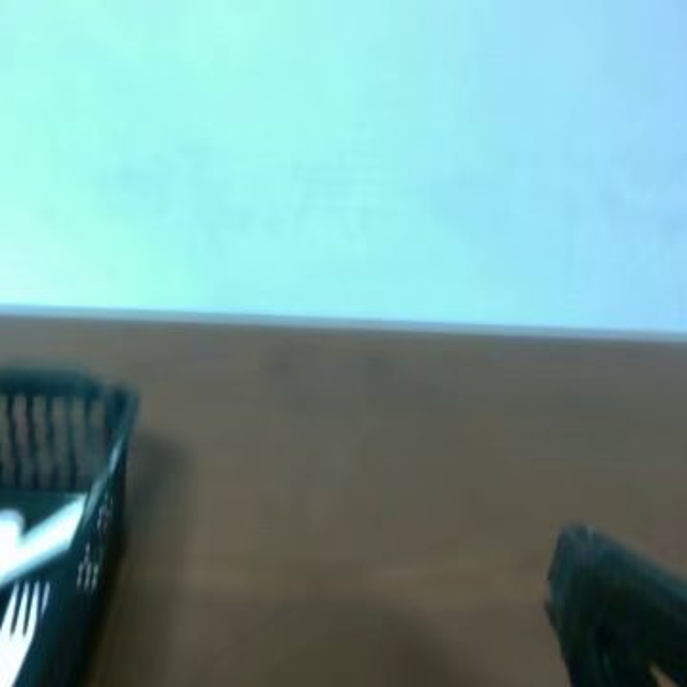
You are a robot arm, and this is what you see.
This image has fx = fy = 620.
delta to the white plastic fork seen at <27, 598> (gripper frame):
Left: 11.9 cm; down: 18.4 cm; forward: 16.4 cm
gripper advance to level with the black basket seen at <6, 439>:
25.2 cm
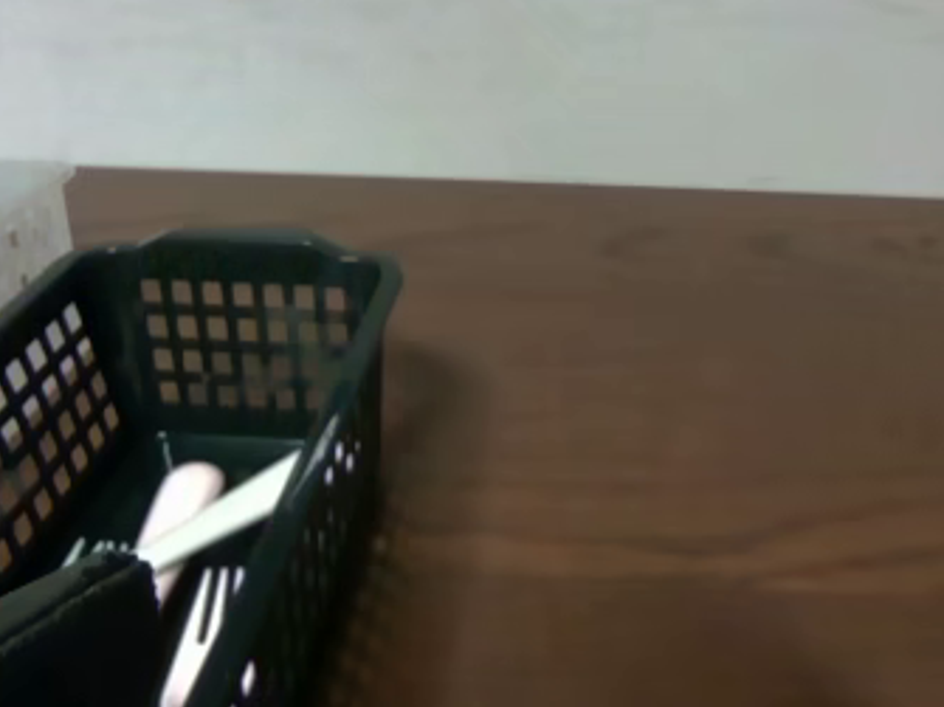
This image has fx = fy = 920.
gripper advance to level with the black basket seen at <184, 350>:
24.9 cm
